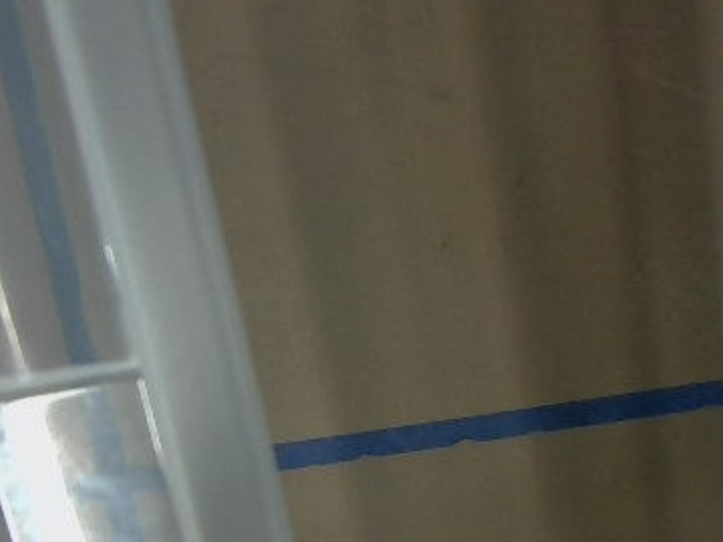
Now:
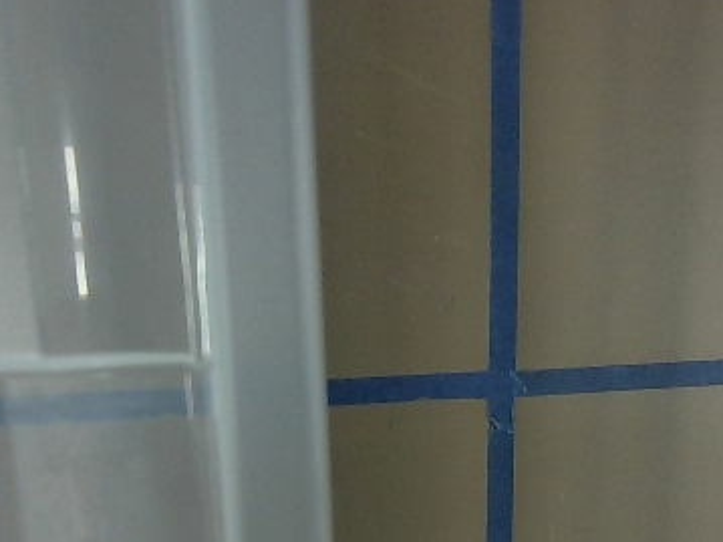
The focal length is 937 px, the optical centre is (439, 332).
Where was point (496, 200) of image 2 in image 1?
out of view
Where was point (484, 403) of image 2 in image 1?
out of view
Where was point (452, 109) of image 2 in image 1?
[721, 115]
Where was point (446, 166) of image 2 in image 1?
[718, 171]
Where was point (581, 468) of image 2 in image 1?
out of view
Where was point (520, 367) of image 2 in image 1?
out of view
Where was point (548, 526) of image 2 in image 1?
out of view
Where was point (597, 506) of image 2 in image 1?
out of view
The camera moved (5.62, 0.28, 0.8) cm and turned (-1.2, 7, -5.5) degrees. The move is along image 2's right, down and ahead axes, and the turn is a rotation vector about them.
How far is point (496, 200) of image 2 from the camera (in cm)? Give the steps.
Same point in image 1: out of view, so can't triangulate
Depth by eye ≈ 31.5 cm
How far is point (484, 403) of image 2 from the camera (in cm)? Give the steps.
Same point in image 1: out of view, so can't triangulate
Depth by eye ≈ 33.5 cm
